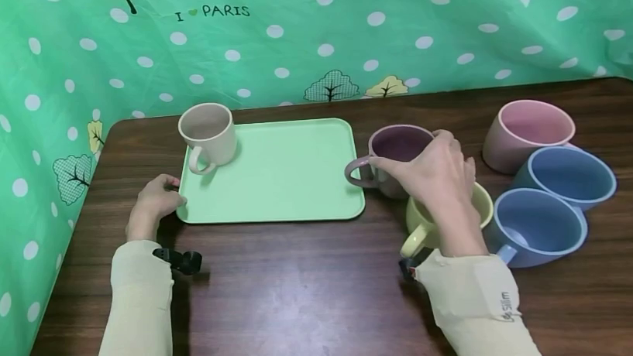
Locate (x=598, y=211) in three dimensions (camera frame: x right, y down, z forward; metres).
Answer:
(0.395, 0.048, 0.601)

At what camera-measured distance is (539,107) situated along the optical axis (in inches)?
21.88

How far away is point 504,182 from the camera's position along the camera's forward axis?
62.8cm

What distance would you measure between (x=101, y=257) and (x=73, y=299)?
0.075 metres

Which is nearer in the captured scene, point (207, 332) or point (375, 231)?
point (207, 332)

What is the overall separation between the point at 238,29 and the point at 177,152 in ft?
0.903

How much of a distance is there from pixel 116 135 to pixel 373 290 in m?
0.576

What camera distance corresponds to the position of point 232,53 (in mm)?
583

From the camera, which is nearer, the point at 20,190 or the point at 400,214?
the point at 20,190

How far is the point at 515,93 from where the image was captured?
736 millimetres

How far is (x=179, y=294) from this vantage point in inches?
20.52

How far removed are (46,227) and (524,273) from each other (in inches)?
25.62

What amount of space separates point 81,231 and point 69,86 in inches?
10.83

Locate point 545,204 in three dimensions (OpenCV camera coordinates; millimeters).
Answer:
(271, 32, 498)

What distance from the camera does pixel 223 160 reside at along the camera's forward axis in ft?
2.056

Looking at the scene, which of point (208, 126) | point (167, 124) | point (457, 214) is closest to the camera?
point (457, 214)

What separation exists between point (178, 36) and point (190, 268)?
391mm

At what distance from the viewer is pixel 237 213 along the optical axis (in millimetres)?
583

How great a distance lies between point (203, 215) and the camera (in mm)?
581

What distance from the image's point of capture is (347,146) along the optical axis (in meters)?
0.645

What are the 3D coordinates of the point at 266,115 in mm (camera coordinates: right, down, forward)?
(-103, -142, 729)

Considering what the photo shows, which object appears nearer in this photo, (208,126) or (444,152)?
(444,152)

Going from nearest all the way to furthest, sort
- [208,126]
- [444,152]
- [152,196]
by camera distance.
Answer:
[444,152], [152,196], [208,126]
